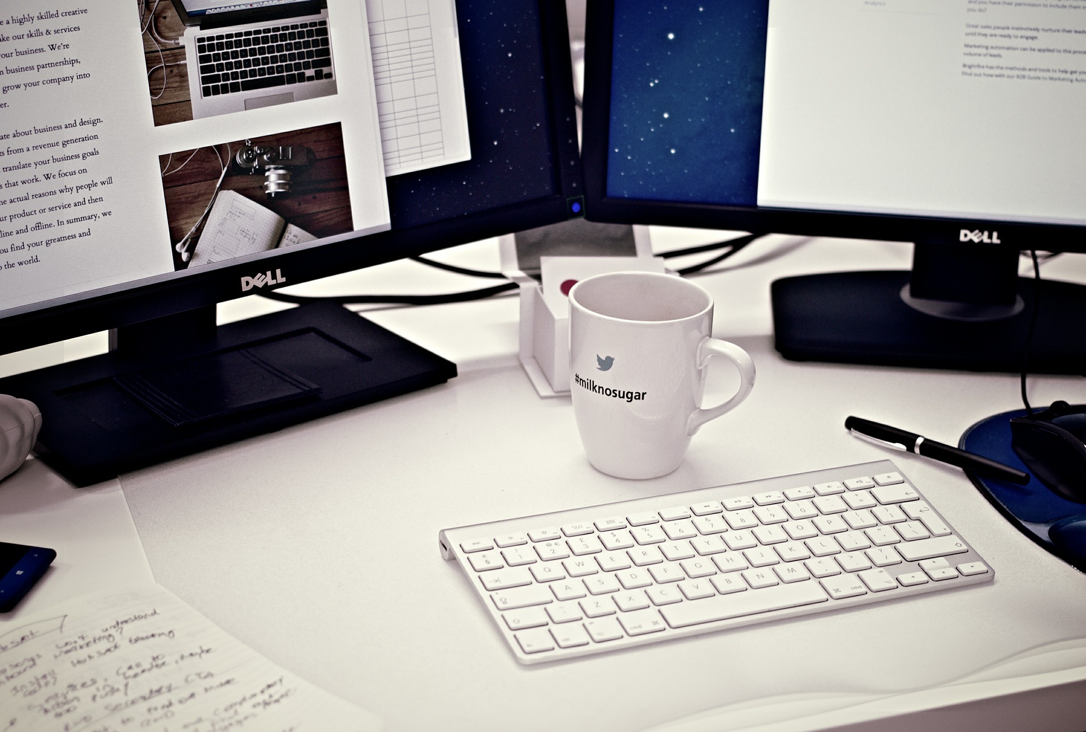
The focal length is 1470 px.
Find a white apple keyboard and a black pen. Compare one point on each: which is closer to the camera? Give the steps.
White apple keyboard: at (707, 560), depth ≈ 78.1 cm
Black pen: at (932, 450), depth ≈ 88.8 cm
Depths: 78.1 < 88.8
Answer: white apple keyboard
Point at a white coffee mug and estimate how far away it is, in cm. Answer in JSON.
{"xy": [643, 369], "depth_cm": 82.7}
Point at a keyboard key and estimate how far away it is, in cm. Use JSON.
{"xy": [744, 604], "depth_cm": 75.7}
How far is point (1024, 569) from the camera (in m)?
0.798
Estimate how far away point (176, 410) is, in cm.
90.1
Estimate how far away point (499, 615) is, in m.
0.748
